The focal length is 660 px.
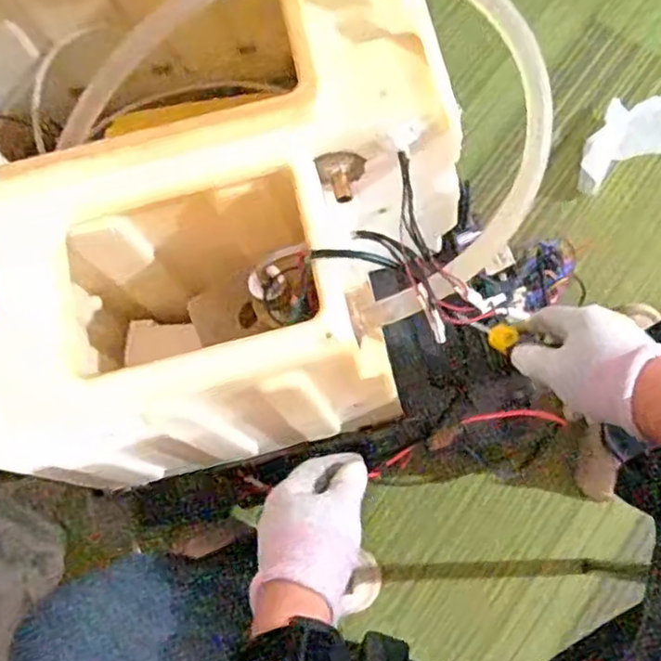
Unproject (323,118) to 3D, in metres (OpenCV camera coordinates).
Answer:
(-0.003, -0.134, 0.439)

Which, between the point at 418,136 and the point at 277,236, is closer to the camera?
the point at 418,136

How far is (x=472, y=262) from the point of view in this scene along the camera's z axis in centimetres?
80.3

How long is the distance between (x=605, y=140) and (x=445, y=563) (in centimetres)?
69.2

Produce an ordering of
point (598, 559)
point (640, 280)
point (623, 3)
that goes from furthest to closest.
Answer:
point (623, 3), point (640, 280), point (598, 559)

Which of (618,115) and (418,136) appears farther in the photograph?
(618,115)

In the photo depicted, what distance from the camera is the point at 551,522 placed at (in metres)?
0.869

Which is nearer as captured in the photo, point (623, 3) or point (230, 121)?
point (230, 121)

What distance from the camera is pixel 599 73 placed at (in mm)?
1164

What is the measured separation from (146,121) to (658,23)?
926 millimetres

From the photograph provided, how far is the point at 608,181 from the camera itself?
1.022m

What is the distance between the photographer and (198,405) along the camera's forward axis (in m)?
0.419

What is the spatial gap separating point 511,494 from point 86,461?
1.987ft

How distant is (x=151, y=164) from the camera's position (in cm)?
44.5

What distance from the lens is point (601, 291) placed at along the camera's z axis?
0.986 m

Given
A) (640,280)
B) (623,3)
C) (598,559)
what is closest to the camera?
(598,559)

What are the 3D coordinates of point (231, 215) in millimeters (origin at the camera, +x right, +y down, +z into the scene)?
(-66, -78, 477)

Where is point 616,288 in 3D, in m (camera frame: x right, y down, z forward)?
(0.437, -0.064, 0.981)

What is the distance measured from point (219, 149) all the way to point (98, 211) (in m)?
0.087

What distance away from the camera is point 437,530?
2.939 ft

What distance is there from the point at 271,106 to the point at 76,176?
12.9 cm

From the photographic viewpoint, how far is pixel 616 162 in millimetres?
1029

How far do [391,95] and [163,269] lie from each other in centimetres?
21.7
